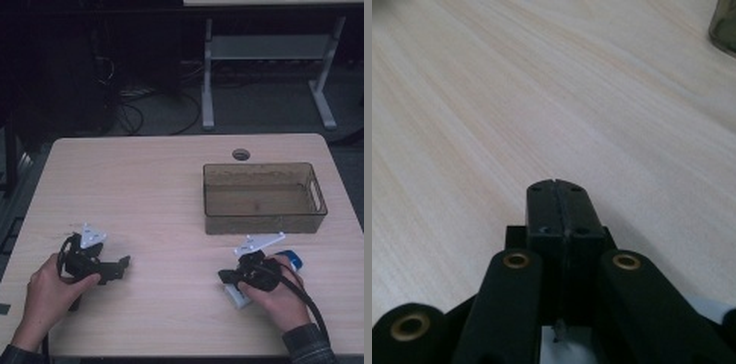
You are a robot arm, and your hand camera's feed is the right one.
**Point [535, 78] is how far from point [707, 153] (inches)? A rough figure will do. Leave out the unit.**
3

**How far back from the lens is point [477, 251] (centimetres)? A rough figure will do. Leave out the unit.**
13

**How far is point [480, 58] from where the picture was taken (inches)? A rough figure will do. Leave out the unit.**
7

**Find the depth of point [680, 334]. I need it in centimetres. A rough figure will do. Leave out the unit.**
5

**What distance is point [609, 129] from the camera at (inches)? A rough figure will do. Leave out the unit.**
6

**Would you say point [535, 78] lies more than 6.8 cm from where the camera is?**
Yes.

